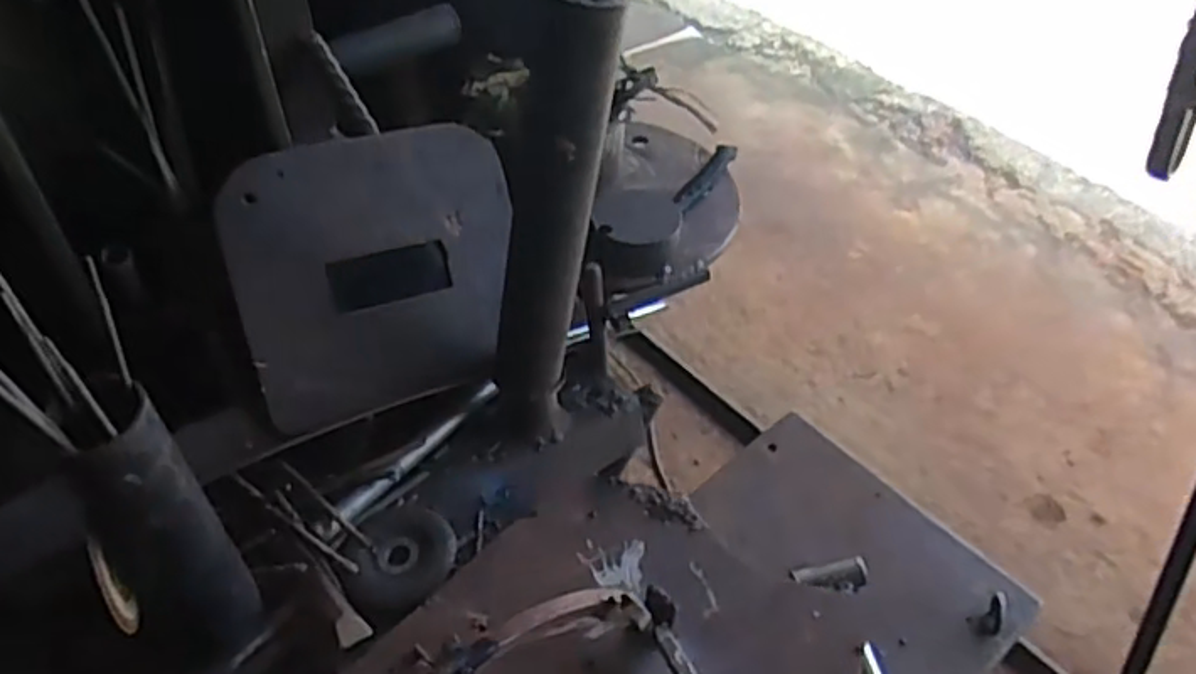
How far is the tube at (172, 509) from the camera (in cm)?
52.4
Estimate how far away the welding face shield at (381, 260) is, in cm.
68.2
